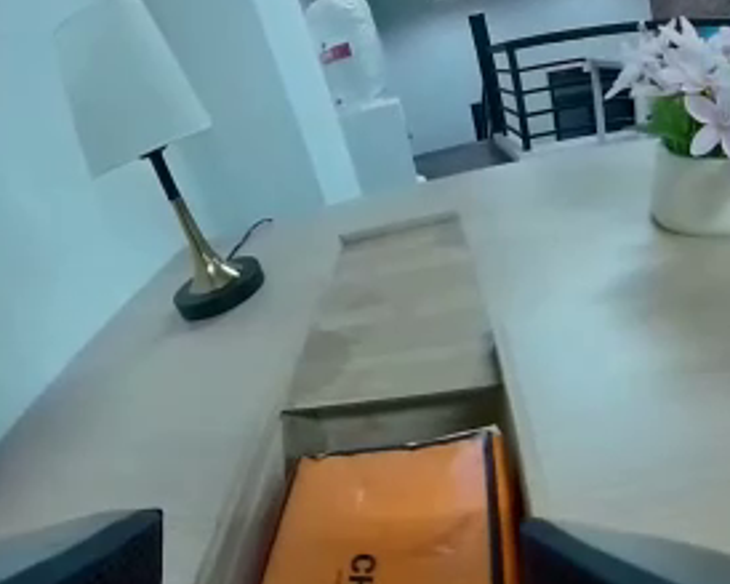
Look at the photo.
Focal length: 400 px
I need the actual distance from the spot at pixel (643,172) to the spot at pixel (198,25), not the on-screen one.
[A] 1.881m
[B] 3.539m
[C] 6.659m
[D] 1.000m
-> D
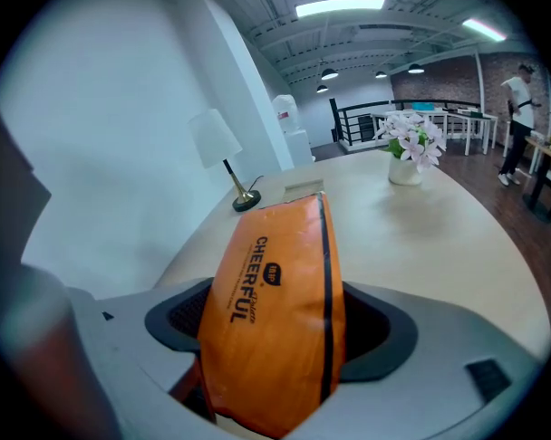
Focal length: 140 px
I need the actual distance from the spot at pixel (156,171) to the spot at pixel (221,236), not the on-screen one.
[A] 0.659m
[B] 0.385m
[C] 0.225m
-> B
